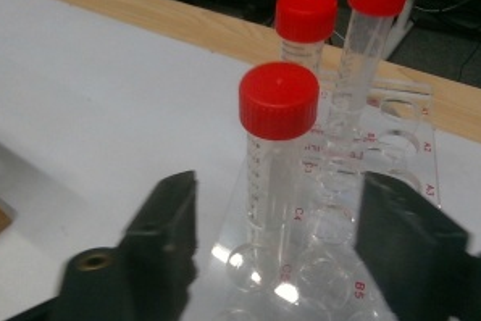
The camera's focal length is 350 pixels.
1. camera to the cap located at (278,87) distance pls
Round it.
Depth: 3 in.
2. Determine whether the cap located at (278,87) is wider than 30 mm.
no
